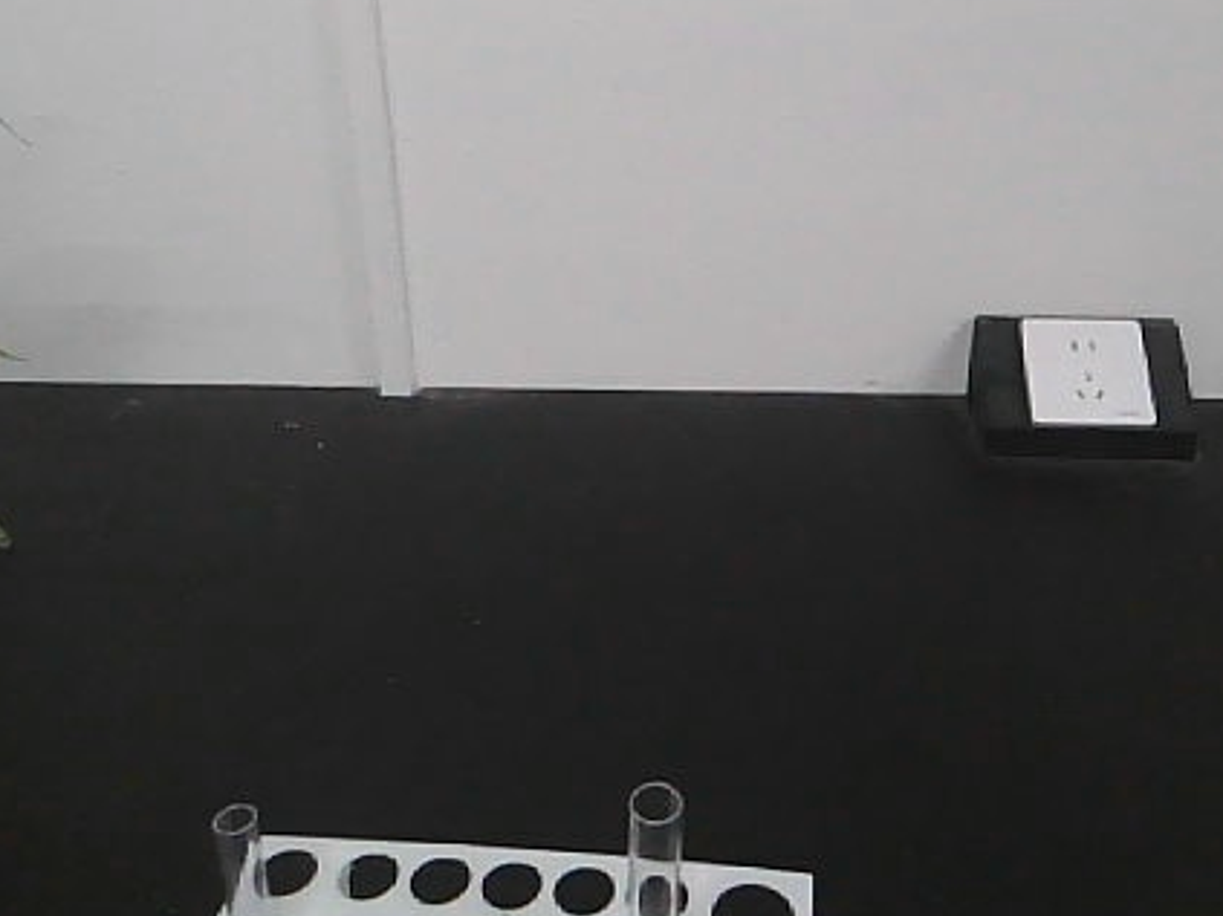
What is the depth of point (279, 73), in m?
0.99
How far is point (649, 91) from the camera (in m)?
0.99
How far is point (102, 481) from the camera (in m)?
0.99
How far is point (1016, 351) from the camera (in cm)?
101.4
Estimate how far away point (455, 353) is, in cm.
108.0
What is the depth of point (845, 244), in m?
1.03
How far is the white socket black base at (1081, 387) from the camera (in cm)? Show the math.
Real span ≈ 10.5 cm
Endpoints: (1081, 316), (1081, 458)
Span in pixels = 458 - 316 = 142 px
Focal length ≈ 1420 px
Depth = focal length * real span / span in pixels = 1420 * 10.5 / 142 = 105.0 cm
